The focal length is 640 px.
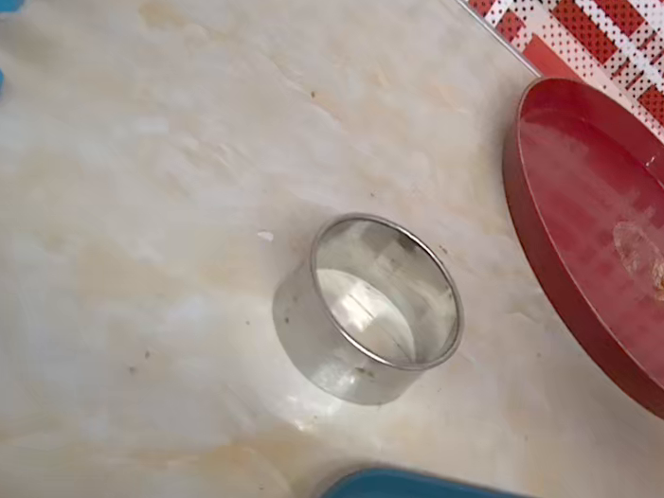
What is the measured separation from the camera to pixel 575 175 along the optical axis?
480mm

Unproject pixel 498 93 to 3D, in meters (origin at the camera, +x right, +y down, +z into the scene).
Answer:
(0.125, -0.111, 0.493)

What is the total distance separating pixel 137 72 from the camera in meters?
0.32

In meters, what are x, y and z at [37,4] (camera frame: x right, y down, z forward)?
(-0.102, -0.083, 0.317)

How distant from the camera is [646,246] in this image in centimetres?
48.4

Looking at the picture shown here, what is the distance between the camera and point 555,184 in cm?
45.7

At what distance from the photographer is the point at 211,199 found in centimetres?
30.1

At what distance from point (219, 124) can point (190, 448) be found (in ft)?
0.48

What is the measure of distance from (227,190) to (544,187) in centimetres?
23.3

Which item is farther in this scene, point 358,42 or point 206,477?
point 358,42

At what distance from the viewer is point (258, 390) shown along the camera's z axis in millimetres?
257

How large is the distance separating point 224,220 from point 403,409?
102mm

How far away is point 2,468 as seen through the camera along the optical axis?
0.21m

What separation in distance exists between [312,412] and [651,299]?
0.30m

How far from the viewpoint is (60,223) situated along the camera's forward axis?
10.41 inches

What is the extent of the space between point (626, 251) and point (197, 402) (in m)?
0.35

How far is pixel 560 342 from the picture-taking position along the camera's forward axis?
0.36 meters

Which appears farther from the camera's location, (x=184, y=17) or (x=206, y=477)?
(x=184, y=17)

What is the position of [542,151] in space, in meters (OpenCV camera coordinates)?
(0.153, -0.071, 0.472)

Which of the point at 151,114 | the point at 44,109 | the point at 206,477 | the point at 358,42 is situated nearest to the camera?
the point at 206,477

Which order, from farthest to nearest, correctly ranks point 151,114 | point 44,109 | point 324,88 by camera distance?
point 324,88 > point 151,114 > point 44,109

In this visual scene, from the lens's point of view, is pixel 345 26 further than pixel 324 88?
Yes

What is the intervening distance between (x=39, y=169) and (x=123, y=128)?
0.127 ft
